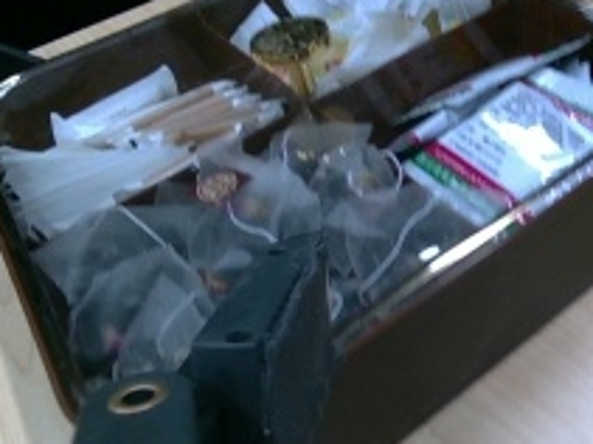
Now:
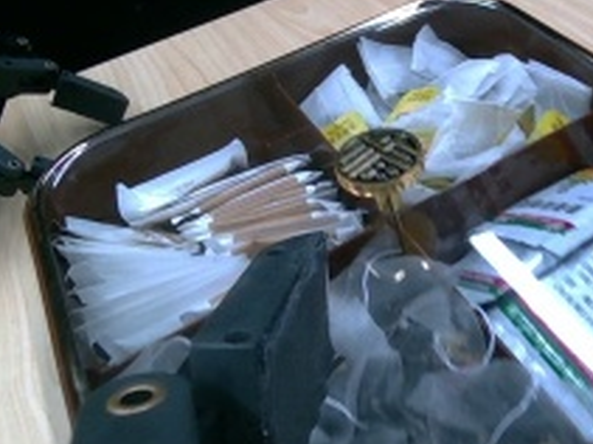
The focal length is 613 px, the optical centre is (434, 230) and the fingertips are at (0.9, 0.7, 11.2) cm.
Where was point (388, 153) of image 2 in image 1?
[298, 31]
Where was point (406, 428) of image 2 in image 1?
[323, 246]
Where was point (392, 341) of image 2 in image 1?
[310, 186]
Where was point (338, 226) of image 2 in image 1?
[260, 113]
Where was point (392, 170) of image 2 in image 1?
[301, 42]
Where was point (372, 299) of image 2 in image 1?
[291, 158]
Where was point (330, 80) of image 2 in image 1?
[252, 16]
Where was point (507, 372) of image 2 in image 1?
[412, 192]
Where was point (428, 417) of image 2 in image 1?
[343, 233]
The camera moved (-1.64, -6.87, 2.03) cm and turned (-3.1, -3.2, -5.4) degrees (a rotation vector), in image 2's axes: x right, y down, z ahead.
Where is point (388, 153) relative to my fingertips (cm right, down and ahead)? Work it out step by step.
Match in image 1: (298, 31)
Lens distortion: small
With the camera's turn undone = (298, 31) rotated by (3.1, 3.2, 5.4) degrees = (352, -15)
Disparity in y = -15 - 153 = -168 px
Pixels from centre = -15 - 230 = -245 px
Depth = (focal length * move down - pixels from centre * move ahead) / disparity = (613 * (-6.87) - (-245) * 2.03) / (-168) = (-4211.31 - (-497.35)) / (-168) = -3713.96 / (-168) = 22.1 cm
Right of the camera = (x - centre x) * depth / focal length = (388 - 434) * 22.1 / 613 = -1.7 cm
Down from the camera = (y - centre y) * depth / focal length = (153 - 230) * 22.1 / 613 = -2.8 cm
Offset = (right, down, depth) - fingertips = (-1.7, -2.8, 22.1) - (0.9, 0.7, 11.2) = (-2.6, -3.5, 10.9) cm
Between the fingers? no
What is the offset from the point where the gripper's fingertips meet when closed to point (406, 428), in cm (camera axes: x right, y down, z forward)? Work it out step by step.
Match in image 1: (323, 246)
Lens distortion: small
With the camera's turn undone = (323, 246) rotated by (3.1, 3.2, 5.4) degrees = (359, 204)
Disparity in y = 204 - 428 = -224 px
Pixels from centre = 204 - 230 = -26 px
Depth = (focal length * move down - pixels from centre * move ahead) / disparity = (613 * (-6.87) - (-26) * 2.03) / (-224) = (-4211.31 - (-52.78)) / (-224) = -4158.53 / (-224) = 18.6 cm
Right of the camera = (x - centre x) * depth / focal length = (406 - 434) * 18.6 / 613 = -0.8 cm
Down from the camera = (y - centre y) * depth / focal length = (428 - 230) * 18.6 / 613 = 6.0 cm
Offset = (right, down, depth) - fingertips = (-0.8, 6.0, 18.6) - (0.9, 0.7, 11.2) = (-1.7, 5.3, 7.4) cm
Between the fingers? no
